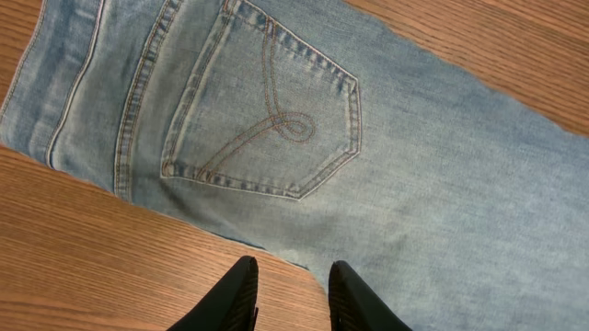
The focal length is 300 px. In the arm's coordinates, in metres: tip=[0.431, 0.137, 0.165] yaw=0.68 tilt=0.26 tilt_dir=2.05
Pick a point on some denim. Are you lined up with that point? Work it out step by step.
Denim: at (260, 118)
Spot straight below the gripper: (284, 165)
Gap right in the image ~ -0.020 m
Gap up in the image ~ 0.041 m
Image right, in the arm's axes = (cos(yaw), sin(yaw)) = (cos(0.68), sin(0.68)) = (0.778, 0.629)
Image up, in the arm's axes = (-sin(yaw), cos(yaw)) = (-0.629, 0.778)
Move = gap right * image right + gap up * image up = -0.020 * (0.778, 0.629) + 0.041 * (-0.629, 0.778) = (-0.041, 0.019) m
Goal = tip + move = (0.431, 0.137) + (-0.041, 0.019) = (0.390, 0.156) m
Length of the move = sqrt((-0.041)**2 + 0.019**2) = 0.045 m
Lined up (within 0.02 m)? 0.045 >= 0.02, so no
